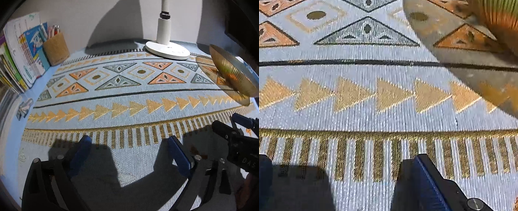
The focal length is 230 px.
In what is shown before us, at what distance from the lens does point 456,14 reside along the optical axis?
0.222m

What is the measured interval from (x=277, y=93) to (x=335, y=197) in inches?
3.21

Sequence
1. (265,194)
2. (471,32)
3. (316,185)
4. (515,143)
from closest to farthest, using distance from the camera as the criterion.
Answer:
(265,194)
(316,185)
(515,143)
(471,32)

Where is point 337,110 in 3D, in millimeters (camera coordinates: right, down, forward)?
(-32, 3, 141)

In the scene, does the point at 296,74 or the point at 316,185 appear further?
the point at 296,74

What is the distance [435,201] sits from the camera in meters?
0.088

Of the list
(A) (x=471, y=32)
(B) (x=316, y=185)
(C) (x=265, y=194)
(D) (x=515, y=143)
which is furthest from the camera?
(A) (x=471, y=32)

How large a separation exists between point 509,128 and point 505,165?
0.029 metres

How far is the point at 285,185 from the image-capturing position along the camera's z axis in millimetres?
110

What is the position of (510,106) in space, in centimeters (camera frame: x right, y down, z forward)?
(9.6, 0.1, 16.0)

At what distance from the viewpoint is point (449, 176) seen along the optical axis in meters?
0.125

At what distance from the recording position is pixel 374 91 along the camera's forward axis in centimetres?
15.3

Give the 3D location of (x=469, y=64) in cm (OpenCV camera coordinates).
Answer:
(6.8, -3.2, 18.0)

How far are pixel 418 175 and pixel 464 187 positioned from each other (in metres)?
0.034

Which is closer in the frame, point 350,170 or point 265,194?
point 265,194

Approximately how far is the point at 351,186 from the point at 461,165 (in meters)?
0.065

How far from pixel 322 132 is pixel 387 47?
0.286 ft

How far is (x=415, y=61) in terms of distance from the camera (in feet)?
0.568

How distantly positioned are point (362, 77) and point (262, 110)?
72mm

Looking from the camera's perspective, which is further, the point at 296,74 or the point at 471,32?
the point at 471,32

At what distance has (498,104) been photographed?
15.9 centimetres

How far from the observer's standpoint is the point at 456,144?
137 millimetres

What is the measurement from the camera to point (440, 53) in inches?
7.18
